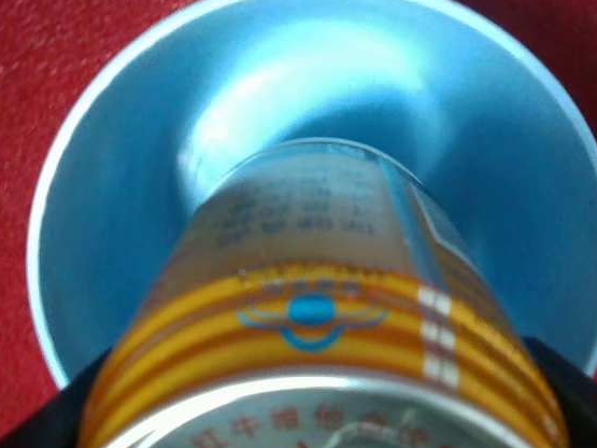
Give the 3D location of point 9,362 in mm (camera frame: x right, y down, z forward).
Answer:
(-88, 42, 202)

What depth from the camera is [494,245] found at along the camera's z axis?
166 mm

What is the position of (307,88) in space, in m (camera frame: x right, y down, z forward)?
(0.002, -0.036, 0.172)

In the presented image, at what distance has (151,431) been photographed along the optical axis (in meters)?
0.070

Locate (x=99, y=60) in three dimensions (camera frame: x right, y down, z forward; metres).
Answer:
(-0.053, -0.043, 0.174)

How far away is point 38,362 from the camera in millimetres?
202

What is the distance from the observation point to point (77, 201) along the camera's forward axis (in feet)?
0.453

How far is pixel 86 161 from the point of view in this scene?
13.6cm

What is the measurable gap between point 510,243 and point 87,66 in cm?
11.8

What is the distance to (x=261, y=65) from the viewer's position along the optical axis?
0.557 ft

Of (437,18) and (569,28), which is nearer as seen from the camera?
(437,18)

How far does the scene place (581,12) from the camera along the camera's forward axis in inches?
6.75

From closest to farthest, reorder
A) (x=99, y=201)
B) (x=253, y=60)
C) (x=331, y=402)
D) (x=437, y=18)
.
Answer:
(x=331, y=402) < (x=437, y=18) < (x=99, y=201) < (x=253, y=60)

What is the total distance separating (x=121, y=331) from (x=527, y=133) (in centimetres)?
10.2

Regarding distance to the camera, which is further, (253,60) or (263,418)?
(253,60)

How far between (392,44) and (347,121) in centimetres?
2.3

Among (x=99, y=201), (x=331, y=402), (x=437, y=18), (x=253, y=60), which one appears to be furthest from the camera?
(x=253, y=60)

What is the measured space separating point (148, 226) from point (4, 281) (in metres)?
0.056

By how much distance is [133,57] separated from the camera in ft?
0.386

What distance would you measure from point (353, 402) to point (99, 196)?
96 mm

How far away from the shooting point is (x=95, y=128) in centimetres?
13.1

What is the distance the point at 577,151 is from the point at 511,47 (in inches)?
0.96
